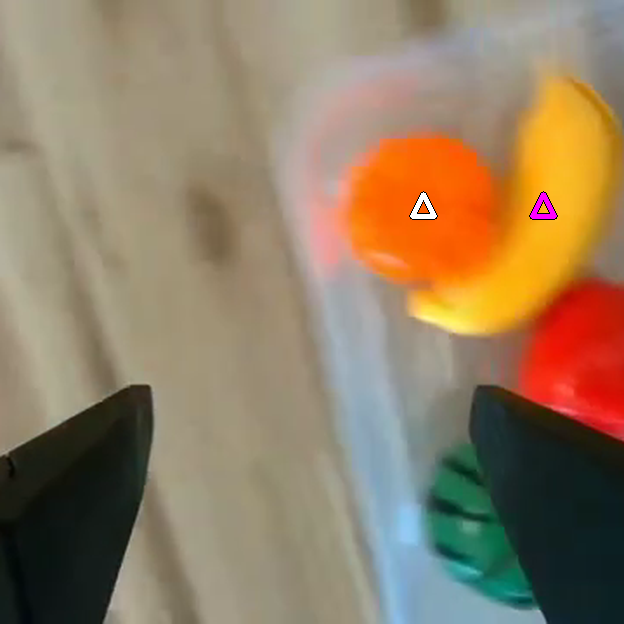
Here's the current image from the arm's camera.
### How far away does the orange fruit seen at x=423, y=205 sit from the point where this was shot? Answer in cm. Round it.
19 centimeters

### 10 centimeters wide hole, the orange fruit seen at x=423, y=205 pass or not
Yes

